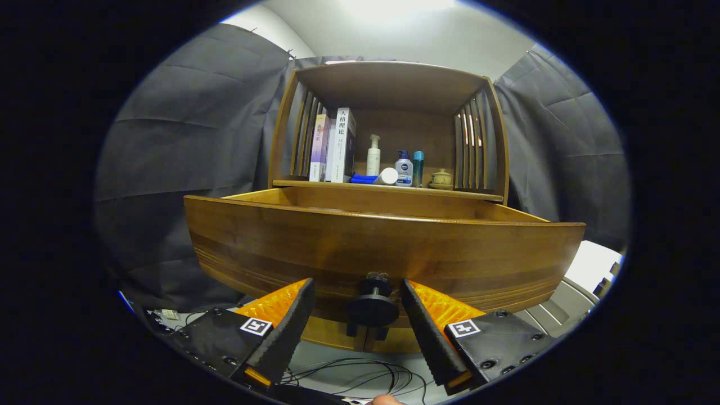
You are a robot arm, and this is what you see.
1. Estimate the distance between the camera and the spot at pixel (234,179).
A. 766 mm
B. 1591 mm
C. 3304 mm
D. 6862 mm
A.
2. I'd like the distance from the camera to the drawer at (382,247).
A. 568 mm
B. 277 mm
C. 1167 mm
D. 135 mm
D.
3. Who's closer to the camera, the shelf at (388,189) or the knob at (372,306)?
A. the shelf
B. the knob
B.
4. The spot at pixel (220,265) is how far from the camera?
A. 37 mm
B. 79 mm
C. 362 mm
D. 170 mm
D.
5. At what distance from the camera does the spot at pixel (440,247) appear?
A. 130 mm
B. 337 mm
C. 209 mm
A.
